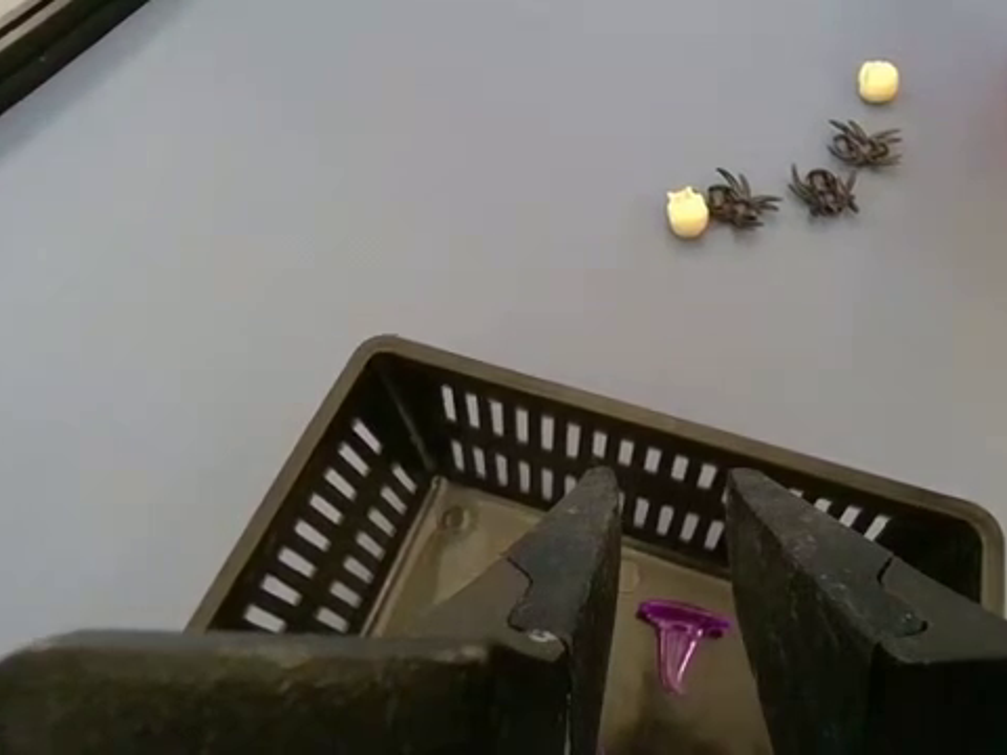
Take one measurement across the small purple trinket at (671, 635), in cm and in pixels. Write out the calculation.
Actual size: about 1.7 cm
Endpoints: (638, 612), (692, 651)
Size in pixels = sqrt((692 - 638)^2 + (651 - 612)^2) = 67 px
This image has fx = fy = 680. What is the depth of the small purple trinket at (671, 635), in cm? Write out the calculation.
Depth = focal length * actual size / size in pixels = 680 * 1.7 / 67 = 17.3 cm
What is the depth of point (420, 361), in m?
0.165
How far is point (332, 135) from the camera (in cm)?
28.8
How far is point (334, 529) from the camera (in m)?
0.165
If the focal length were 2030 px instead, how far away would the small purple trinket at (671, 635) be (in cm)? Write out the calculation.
Depth = focal length * actual size / size in pixels = 2030 * 1.7 / 67 = 51.5 cm
